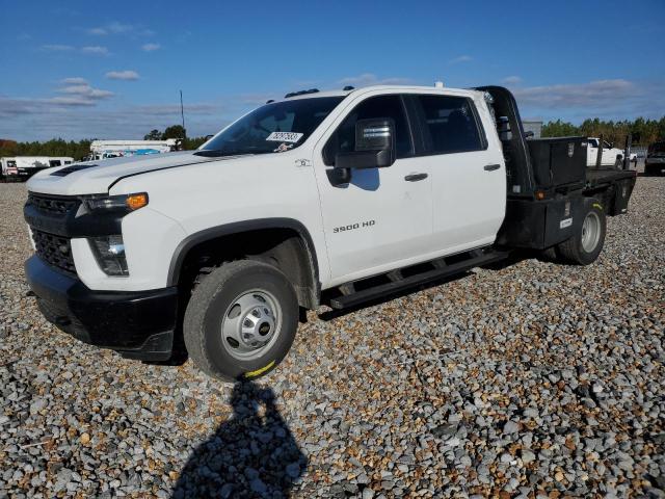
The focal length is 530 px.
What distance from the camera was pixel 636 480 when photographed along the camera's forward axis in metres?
2.56

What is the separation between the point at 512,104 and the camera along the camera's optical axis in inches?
219

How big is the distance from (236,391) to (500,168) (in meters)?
3.35

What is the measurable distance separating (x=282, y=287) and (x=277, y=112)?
5.61ft

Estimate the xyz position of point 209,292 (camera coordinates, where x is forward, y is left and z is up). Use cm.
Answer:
(333, 78, -27)

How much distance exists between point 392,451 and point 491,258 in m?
3.00

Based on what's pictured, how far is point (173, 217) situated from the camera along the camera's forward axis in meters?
3.11

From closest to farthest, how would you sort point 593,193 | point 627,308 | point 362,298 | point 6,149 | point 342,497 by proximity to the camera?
point 342,497, point 362,298, point 627,308, point 593,193, point 6,149

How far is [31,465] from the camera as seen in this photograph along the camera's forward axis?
9.16ft

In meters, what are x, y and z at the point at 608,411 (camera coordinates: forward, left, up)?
(3.18, -1.67, -0.98)

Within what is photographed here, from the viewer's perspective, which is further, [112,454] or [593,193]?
[593,193]

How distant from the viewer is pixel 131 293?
308 centimetres

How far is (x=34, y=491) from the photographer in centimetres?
260

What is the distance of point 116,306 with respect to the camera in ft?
9.96

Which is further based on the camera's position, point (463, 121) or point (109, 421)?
point (463, 121)

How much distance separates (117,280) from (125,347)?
44cm

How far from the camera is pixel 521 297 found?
537 cm

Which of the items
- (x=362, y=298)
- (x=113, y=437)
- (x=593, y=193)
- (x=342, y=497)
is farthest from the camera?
(x=593, y=193)

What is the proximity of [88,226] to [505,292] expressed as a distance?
4.13 metres

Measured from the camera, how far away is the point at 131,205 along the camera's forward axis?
119 inches

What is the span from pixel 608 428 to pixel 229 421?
223 centimetres

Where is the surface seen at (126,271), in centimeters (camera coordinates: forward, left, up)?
(310, 122, -13)
